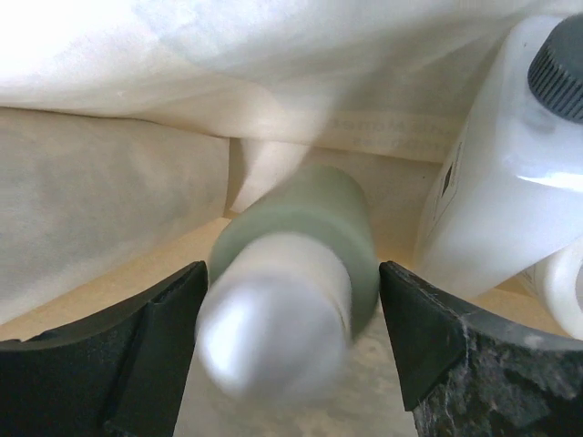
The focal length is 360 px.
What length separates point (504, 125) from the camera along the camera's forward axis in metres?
0.12

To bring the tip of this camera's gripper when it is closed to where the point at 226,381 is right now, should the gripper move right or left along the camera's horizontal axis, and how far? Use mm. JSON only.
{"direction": "left", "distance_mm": 18}

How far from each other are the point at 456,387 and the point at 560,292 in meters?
0.10

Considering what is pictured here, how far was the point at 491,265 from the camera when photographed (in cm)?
17.1

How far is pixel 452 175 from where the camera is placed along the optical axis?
16.8 centimetres

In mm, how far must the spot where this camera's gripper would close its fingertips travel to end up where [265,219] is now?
30

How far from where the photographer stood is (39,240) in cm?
13.6

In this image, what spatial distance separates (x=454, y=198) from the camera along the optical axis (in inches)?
5.86

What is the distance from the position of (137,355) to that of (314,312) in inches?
1.80

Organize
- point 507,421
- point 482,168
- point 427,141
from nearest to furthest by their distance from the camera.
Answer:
point 507,421 < point 482,168 < point 427,141

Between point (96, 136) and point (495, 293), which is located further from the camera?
point (495, 293)

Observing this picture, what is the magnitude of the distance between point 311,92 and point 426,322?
137mm

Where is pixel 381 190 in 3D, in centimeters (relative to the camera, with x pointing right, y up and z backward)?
(6.7, 2.5, -27.5)

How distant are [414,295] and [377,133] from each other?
14.2 centimetres

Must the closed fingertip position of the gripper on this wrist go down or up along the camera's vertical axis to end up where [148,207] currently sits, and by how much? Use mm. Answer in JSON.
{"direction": "up", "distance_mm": 27}

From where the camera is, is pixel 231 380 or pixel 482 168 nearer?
pixel 231 380

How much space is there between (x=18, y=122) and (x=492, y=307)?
277 mm

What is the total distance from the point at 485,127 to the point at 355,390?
0.14 m

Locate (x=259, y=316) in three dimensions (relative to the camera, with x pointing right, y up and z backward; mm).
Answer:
(-10, -25, -96)

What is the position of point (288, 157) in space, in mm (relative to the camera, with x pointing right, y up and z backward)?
(-5, 54, -293)

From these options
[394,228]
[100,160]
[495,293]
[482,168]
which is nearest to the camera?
[482,168]

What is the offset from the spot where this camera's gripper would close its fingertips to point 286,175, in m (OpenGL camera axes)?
(-0.006, 0.058, -0.147)

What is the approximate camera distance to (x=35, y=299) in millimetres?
145

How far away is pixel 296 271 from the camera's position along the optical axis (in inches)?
3.86

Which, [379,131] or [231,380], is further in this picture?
[379,131]

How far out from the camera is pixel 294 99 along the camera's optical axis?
200 mm

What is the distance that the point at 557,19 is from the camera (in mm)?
123
